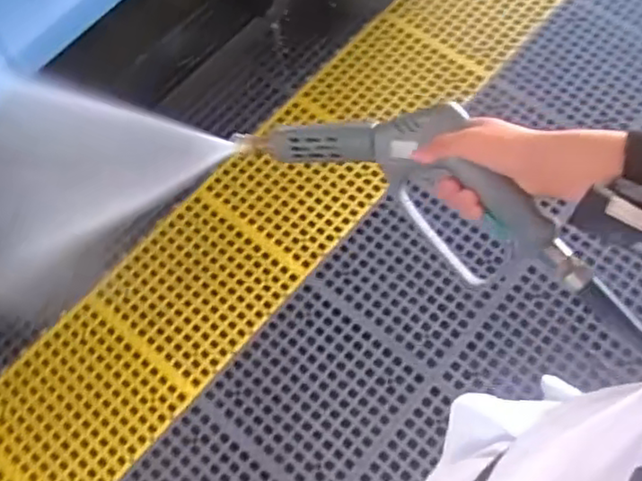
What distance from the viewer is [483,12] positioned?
1913mm

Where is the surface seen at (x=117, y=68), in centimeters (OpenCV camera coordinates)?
(-47.8, -40.3, 156.1)

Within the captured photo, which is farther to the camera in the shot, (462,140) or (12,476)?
(12,476)

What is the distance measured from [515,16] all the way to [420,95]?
1.232 feet

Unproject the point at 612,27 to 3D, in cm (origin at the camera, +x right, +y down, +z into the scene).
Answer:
(82.0, -60.0, 187.2)

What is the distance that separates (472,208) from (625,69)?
4.818 feet

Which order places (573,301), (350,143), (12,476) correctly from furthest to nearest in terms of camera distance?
(12,476)
(350,143)
(573,301)

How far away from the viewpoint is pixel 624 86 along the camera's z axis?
1.816 metres

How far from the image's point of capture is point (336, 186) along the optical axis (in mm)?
568

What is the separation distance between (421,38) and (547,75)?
364 millimetres

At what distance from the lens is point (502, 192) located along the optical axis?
23.88 inches

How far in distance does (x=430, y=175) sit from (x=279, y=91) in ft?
4.404

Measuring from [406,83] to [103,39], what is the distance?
0.811 m

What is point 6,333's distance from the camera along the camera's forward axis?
163.1cm

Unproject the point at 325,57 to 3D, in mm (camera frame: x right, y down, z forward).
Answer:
(13, -526, 1917)

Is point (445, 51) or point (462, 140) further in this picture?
point (445, 51)

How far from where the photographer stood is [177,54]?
154.4 centimetres

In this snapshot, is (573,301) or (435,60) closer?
(573,301)

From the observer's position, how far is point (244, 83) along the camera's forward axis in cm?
186.7

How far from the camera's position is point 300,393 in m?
0.528

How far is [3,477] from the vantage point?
1.522 metres

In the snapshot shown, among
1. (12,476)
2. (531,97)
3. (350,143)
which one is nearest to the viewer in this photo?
(350,143)

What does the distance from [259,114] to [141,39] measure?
457 millimetres
